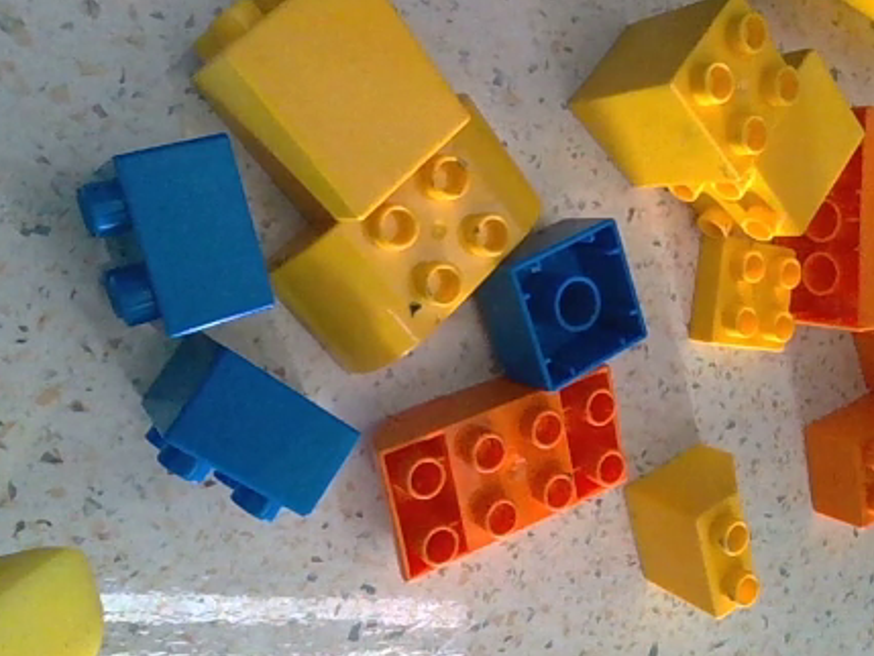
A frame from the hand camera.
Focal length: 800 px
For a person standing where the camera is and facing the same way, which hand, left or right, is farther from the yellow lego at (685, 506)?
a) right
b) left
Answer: b
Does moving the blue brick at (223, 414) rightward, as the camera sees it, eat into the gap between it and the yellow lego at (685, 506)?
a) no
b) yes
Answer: b
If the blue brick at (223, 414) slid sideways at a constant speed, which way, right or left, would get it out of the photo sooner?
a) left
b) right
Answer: a
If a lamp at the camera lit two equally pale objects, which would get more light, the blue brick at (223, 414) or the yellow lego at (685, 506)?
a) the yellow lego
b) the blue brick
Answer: b
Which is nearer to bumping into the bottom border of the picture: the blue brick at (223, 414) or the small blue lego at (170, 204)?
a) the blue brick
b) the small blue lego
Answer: a
